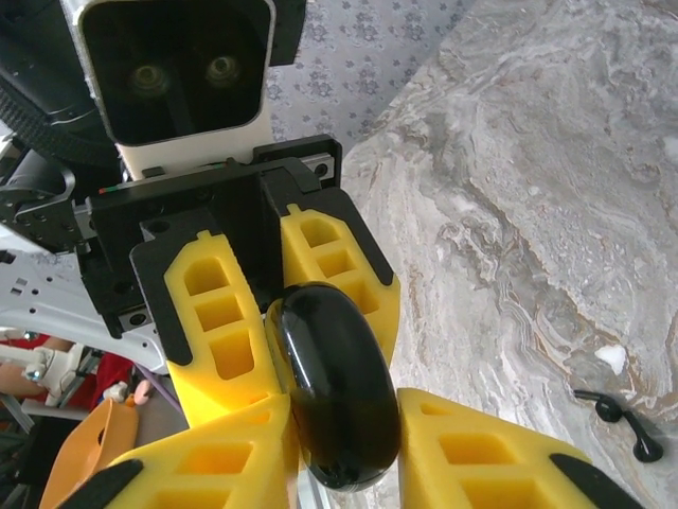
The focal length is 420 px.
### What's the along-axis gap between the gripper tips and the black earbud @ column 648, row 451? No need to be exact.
11 centimetres

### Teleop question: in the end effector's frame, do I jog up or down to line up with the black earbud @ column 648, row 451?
down

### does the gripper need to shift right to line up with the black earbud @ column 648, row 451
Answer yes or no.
yes

